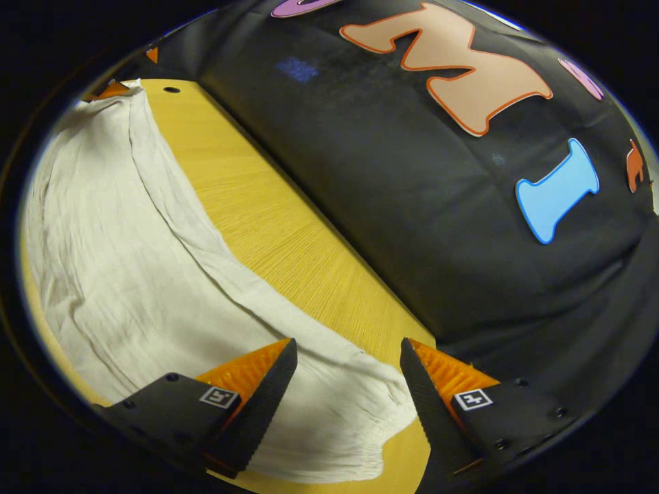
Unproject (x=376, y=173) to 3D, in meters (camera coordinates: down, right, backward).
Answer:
(-0.147, 0.081, -0.362)

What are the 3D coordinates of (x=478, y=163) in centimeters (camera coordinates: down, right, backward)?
(-17.0, 25.5, -29.4)

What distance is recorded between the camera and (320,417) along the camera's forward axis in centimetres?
15.6

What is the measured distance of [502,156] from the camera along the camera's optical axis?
27.1cm

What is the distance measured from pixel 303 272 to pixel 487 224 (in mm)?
347

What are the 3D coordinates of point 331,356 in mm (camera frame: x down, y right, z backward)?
(140, -1, -220)

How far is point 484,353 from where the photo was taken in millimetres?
508

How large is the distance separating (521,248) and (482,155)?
235 mm

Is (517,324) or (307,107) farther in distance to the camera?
(517,324)

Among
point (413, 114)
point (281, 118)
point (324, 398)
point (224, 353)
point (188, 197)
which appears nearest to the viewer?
point (224, 353)

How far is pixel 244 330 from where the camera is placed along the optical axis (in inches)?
7.06

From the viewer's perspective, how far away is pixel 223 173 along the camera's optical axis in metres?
0.297

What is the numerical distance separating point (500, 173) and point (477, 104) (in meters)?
0.150

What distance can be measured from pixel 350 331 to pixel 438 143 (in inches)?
14.82

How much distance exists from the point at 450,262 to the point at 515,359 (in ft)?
1.756

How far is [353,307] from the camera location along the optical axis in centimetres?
34.1

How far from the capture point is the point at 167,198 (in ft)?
0.623

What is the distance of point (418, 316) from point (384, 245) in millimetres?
242

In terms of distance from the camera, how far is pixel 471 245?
0.361 m

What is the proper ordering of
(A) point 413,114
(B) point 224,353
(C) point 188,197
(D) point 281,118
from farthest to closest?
(D) point 281,118
(A) point 413,114
(C) point 188,197
(B) point 224,353

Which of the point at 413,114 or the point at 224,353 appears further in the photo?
the point at 413,114

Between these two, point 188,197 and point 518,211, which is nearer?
point 188,197

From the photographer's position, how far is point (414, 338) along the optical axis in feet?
1.399
